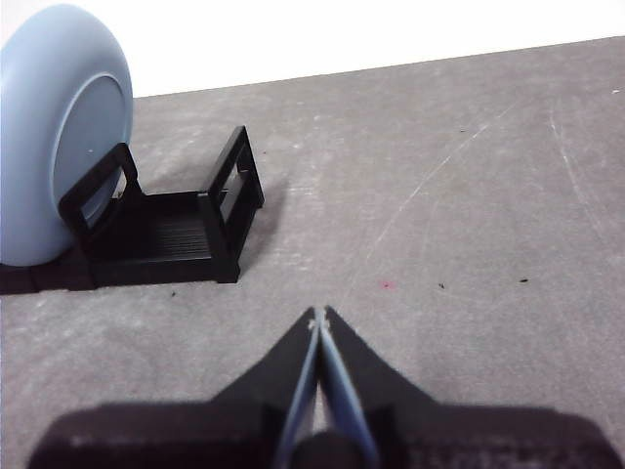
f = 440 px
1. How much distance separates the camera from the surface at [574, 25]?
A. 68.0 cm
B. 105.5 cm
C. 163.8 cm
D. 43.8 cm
A
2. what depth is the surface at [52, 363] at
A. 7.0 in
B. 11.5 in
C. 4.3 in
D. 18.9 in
B
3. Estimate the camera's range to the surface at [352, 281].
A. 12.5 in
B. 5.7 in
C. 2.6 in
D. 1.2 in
A
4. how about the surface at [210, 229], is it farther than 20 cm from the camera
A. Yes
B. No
A
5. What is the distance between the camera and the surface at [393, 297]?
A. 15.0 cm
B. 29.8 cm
B
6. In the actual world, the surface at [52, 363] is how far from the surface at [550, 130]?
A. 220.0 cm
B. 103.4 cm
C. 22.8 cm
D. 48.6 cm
D
